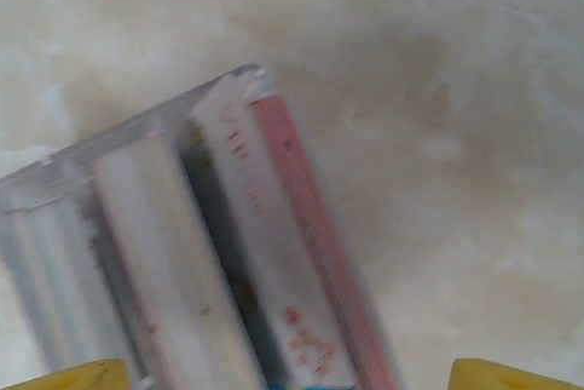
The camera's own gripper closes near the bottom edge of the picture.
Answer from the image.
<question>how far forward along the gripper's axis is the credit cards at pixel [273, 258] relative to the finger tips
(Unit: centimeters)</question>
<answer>approximately 4.1 cm</answer>
